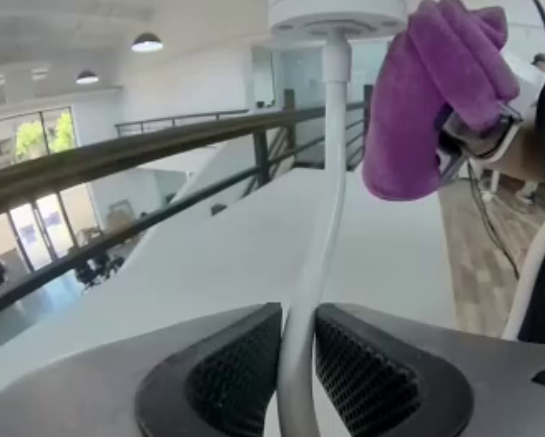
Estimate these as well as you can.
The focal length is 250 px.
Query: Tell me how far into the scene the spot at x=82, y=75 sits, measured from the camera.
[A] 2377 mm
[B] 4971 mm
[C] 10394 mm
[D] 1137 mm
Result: B
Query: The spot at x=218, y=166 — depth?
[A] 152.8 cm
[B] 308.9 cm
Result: B
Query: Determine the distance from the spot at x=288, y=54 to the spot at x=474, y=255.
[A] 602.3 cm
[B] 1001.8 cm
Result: A
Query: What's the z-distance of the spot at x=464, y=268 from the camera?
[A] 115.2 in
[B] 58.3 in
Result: B
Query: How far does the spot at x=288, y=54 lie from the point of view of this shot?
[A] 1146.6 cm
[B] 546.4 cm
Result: B
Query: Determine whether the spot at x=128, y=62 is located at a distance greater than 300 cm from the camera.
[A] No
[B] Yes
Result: B
